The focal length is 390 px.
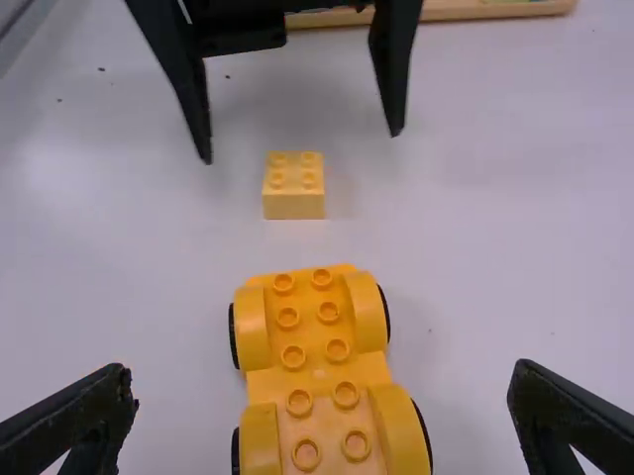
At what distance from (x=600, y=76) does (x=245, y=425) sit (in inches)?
14.40

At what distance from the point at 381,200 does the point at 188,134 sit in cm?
13.8

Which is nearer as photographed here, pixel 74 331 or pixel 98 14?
pixel 74 331

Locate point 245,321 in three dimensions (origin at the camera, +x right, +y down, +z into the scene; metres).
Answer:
(-0.026, 0.028, 0.136)

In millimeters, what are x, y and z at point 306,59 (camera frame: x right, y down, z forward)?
(-10, -153, 325)

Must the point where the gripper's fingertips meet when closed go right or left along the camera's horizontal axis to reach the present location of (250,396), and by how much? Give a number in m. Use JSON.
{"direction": "left", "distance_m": 0.024}

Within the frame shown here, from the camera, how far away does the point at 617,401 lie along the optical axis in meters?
0.150

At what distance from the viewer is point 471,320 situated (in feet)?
0.564

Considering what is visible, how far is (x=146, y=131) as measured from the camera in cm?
26.2

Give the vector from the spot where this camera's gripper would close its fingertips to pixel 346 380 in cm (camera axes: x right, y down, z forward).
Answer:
(0.9, 1.2, 3.5)

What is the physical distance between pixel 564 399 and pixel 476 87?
279 millimetres

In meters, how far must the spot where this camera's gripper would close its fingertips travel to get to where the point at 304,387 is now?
0.040

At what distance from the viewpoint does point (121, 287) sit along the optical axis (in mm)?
184

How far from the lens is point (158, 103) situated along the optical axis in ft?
0.930

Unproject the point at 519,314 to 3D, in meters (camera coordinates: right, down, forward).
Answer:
(0.091, 0.033, 0.174)

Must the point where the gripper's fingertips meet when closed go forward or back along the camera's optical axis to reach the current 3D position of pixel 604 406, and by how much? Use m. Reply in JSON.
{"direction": "back", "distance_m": 0.026}

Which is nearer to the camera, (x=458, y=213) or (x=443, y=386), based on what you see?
(x=443, y=386)

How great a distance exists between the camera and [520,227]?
20.7 centimetres

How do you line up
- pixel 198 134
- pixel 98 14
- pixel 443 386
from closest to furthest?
1. pixel 443 386
2. pixel 198 134
3. pixel 98 14

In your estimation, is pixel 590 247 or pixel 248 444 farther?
pixel 590 247

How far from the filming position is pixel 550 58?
327 mm

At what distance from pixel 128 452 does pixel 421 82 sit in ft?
0.978

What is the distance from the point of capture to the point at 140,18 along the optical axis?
16.2 centimetres

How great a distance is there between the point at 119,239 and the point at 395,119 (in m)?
0.154

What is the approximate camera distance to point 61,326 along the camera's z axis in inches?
6.73

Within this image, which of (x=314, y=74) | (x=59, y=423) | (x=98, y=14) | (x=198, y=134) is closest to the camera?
(x=59, y=423)

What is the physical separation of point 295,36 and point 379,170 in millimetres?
195
